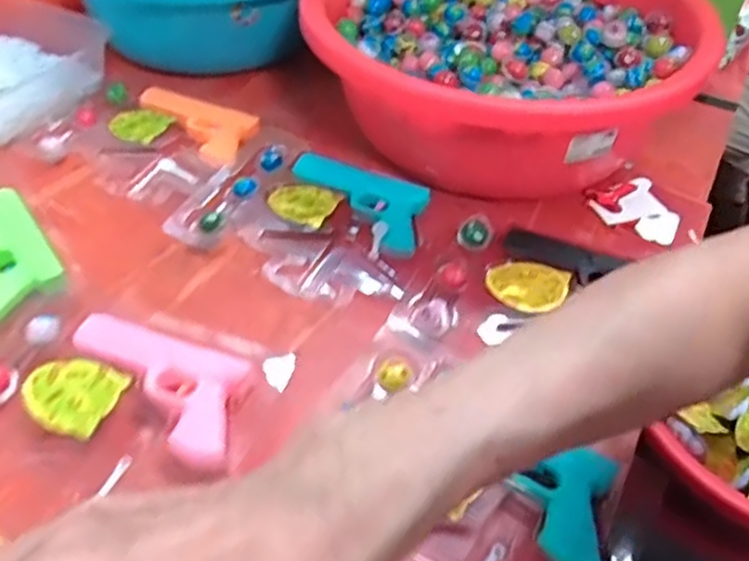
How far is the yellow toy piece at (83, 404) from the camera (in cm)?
39.2
